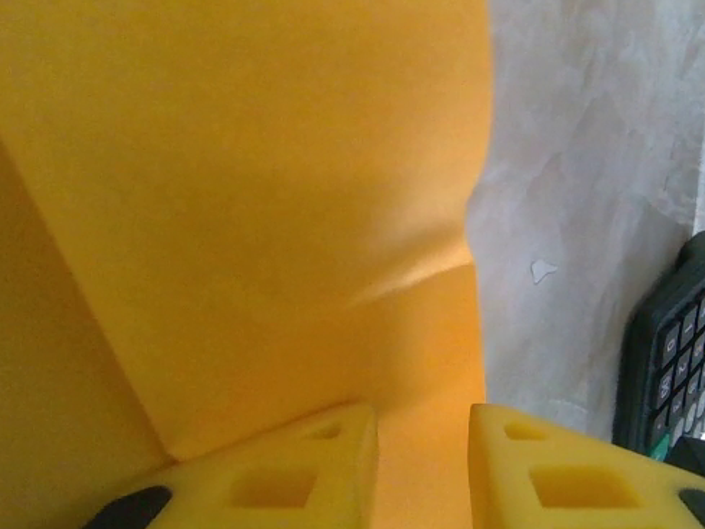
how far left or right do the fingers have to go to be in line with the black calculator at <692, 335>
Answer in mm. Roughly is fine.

Right by 120 millimetres

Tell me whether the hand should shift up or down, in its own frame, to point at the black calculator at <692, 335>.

Down

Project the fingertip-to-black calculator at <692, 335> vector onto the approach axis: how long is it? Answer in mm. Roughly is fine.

134 millimetres

